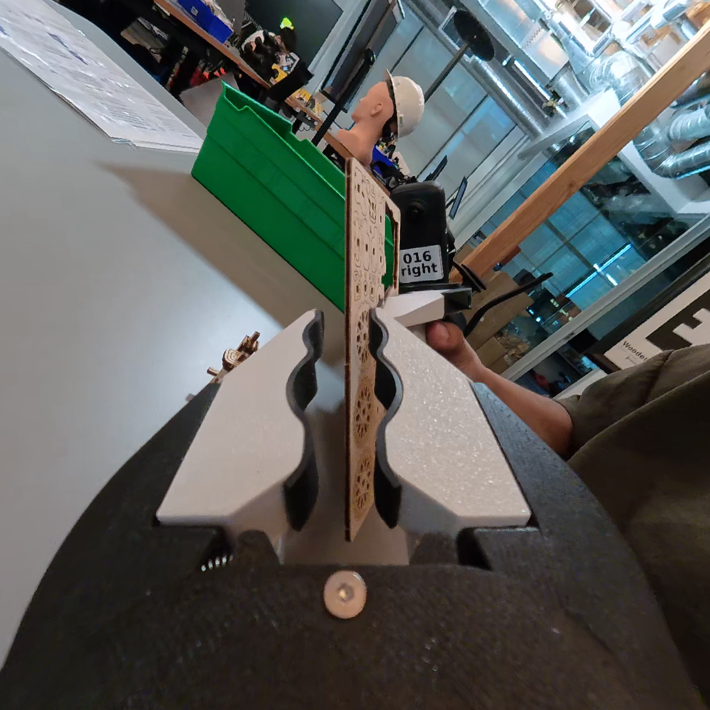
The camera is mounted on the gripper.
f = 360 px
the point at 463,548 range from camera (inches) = 2.5
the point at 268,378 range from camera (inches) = 3.8
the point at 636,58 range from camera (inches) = 116.1
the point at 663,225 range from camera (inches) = 165.2
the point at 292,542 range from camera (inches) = 7.2
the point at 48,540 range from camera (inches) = 4.7
